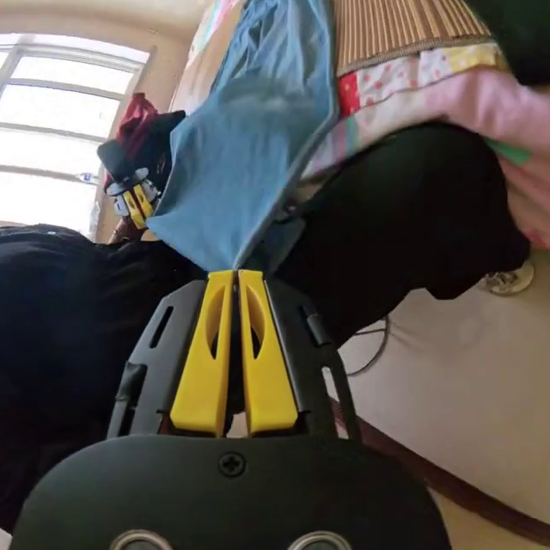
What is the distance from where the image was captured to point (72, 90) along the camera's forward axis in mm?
1424

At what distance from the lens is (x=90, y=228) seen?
186.5 cm

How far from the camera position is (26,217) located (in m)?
1.485

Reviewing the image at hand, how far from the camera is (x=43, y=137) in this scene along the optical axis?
1401mm

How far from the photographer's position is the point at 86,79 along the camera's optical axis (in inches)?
57.75

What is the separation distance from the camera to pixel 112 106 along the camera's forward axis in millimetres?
1721

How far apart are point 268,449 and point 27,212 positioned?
2839 millimetres

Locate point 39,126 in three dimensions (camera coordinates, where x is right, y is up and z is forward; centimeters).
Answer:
(-220.3, 151.2, 134.3)

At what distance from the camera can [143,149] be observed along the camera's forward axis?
0.802 m

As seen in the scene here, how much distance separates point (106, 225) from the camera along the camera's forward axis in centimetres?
193.8

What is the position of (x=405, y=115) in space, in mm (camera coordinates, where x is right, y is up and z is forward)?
(156, 177, 225)

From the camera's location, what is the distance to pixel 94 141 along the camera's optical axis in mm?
1716

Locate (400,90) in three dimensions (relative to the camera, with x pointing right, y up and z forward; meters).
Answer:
(0.161, 0.214, 0.224)
